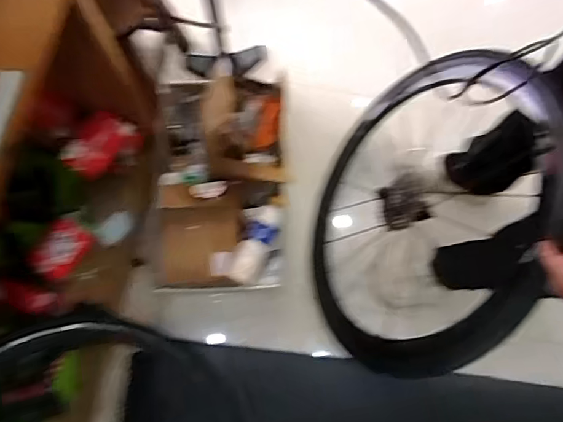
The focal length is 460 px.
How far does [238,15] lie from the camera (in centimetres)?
138.3

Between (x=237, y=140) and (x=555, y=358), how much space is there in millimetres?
970

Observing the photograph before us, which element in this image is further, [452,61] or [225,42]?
[225,42]

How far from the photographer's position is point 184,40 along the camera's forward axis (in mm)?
1335

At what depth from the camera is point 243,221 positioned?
1.03m

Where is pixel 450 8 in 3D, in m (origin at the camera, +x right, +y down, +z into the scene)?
(0.304, -0.363, 0.818)

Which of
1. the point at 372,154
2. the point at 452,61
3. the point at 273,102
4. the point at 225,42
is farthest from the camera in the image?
the point at 225,42

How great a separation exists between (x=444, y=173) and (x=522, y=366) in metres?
0.53

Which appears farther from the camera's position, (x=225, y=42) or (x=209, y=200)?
(x=225, y=42)

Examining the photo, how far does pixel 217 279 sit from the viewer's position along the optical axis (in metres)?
0.98

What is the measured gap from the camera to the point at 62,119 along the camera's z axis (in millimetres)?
970

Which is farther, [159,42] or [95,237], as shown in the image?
[159,42]

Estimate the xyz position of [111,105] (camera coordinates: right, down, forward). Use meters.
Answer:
(-0.365, -0.228, 0.989)

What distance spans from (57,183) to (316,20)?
0.85 metres

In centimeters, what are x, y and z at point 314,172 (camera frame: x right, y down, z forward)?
(8.4, -9.8, 116.6)

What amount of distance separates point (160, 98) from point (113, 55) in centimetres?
19.3

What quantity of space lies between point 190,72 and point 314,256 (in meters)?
0.66

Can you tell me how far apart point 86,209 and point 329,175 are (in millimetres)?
609

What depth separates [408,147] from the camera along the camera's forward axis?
4.034ft

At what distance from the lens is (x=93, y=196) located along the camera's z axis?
1116 mm

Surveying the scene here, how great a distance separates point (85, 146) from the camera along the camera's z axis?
3.148ft

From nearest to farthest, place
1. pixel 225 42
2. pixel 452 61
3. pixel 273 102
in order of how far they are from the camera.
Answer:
pixel 452 61 < pixel 273 102 < pixel 225 42

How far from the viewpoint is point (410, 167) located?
4.000ft
